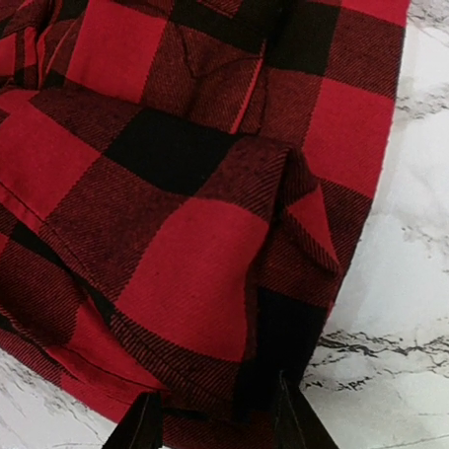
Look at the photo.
gripper has to go left to reach the cloth seen at [136, 182]? Answer: yes
Work out whether, in its camera frame, the gripper shifts up or down to point straight at the cloth seen at [136, 182]. Answer: up
Is the cloth seen at [136, 182] still farther away than 60 mm along the line the tool tip is pointing? Answer: no
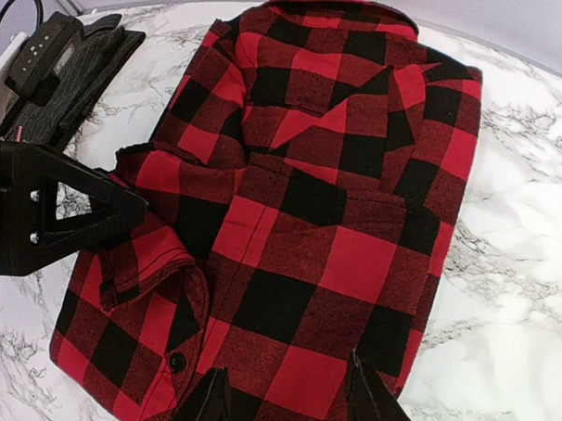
gripper has to go left to reach the button seen at [177, 362]? Answer: yes
Work out whether, in its camera frame, the gripper shifts up or down to point straight at the plaid shirt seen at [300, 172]. Answer: up
Is the button seen at [177, 362] still farther away than 100 mm along the line the tool tip is pointing? Answer: no
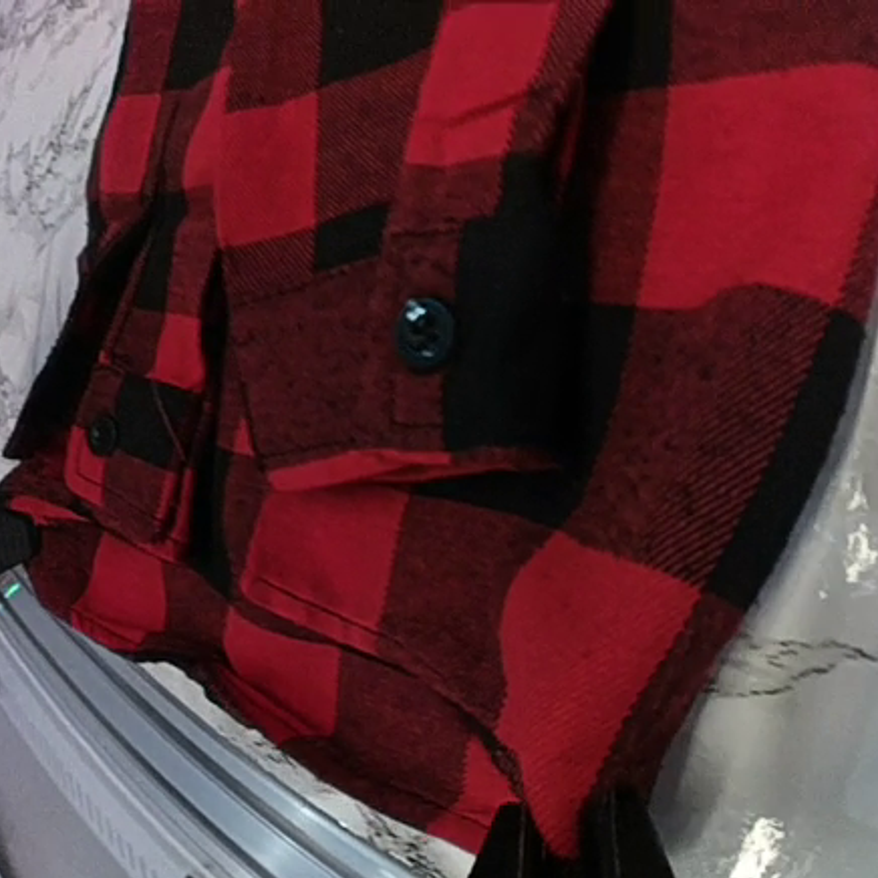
gripper has to go left to reach the plaid shirt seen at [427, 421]? Answer: yes
Work out whether, in its camera frame, the gripper shifts up or down to point straight at the black button seen at [427, 327]. Answer: up
Is the black button seen at [427, 327] still farther away than 86 mm along the line the tool tip is pointing? Answer: no
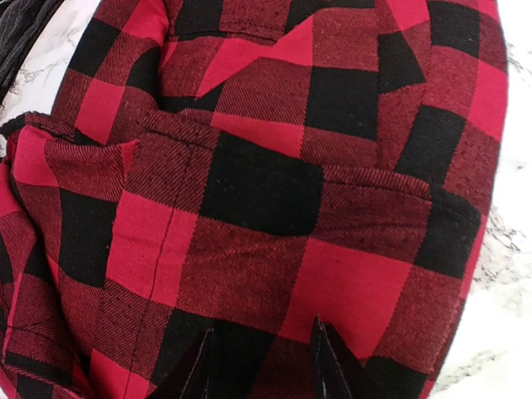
Work out whether, in its camera frame, the gripper shifts up or down to point straight at the plaid shirt seen at [250, 168]. Answer: up
Is the plaid shirt seen at [250, 168] still farther away than 53 mm along the line the tool tip is pointing? Answer: no
